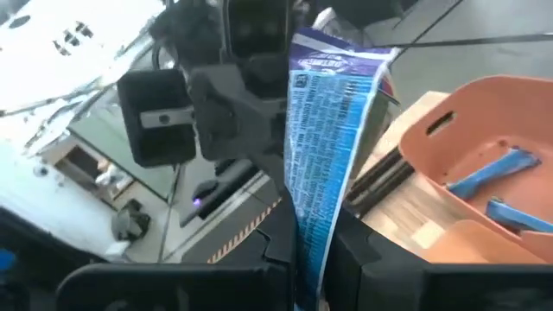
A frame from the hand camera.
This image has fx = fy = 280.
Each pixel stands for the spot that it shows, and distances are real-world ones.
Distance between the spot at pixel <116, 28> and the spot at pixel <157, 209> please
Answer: 2.57 m
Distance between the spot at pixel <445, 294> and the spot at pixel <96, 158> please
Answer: 4.70 m
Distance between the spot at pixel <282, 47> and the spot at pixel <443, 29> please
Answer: 3.10 m
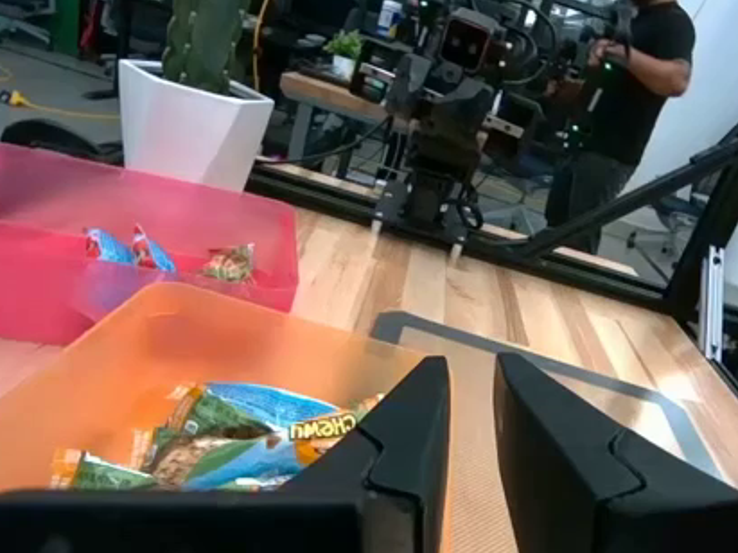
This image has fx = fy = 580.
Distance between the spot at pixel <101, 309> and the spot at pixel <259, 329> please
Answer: 0.10 m
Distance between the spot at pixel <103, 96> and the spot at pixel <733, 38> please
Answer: 4.74 m
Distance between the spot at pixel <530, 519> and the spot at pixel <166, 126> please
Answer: 0.56 m
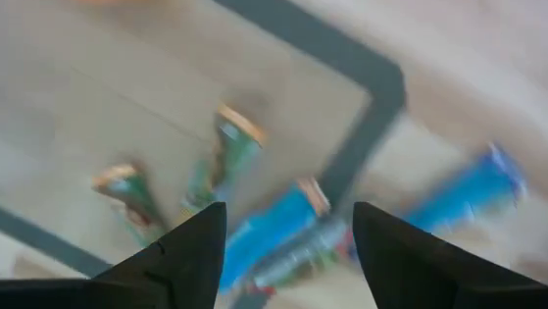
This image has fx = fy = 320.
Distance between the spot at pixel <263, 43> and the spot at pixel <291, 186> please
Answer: 0.11 m
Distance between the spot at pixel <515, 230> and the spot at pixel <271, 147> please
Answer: 0.20 m
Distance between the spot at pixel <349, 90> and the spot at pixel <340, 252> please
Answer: 0.13 m
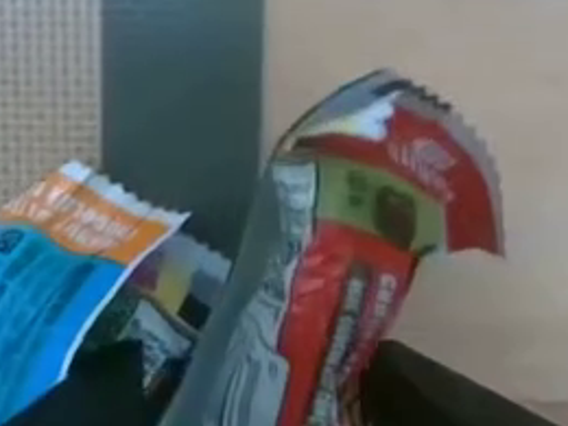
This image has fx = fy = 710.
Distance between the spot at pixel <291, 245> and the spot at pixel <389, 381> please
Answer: 0.03 m
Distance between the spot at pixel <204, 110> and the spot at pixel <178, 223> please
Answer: 0.02 m
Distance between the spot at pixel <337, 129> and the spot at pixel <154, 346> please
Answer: 0.04 m
